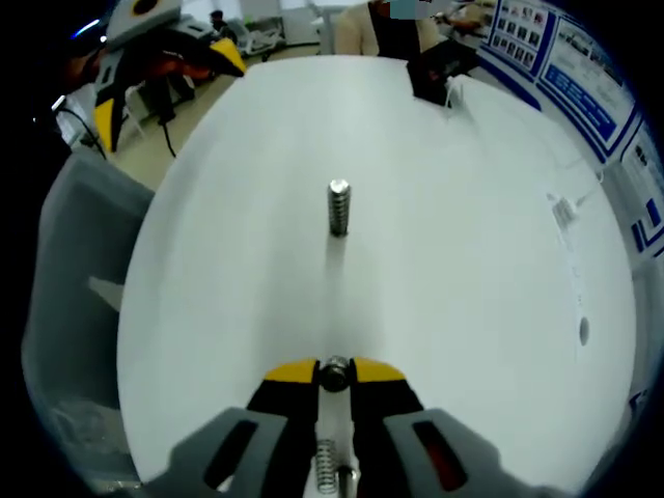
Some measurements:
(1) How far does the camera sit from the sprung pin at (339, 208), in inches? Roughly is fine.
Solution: 6 in
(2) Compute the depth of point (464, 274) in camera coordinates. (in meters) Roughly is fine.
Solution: 0.17 m
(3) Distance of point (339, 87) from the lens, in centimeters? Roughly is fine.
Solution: 30 cm
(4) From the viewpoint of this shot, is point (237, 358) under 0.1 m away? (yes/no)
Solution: no
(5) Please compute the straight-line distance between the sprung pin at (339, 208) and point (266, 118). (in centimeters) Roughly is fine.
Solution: 23 cm
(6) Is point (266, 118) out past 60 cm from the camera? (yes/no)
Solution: no
